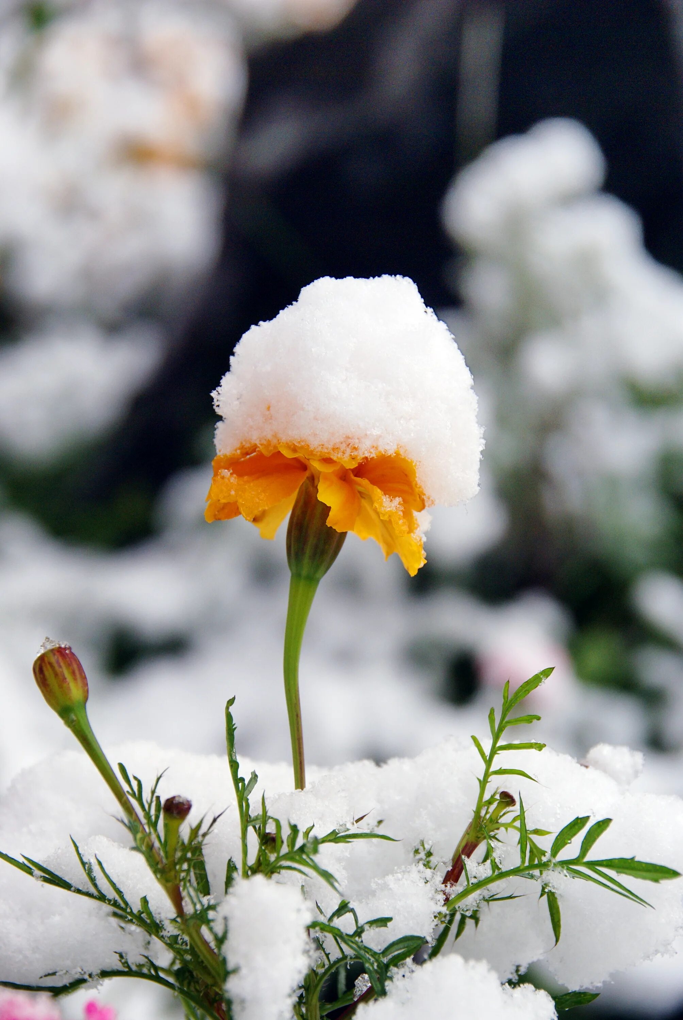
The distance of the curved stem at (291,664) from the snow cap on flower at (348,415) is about 42 millimetres.
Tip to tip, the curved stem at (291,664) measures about 35 millimetres.
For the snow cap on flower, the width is 45 millimetres.
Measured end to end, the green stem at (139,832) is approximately 45 millimetres.
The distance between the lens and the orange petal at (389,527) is 210 millimetres.
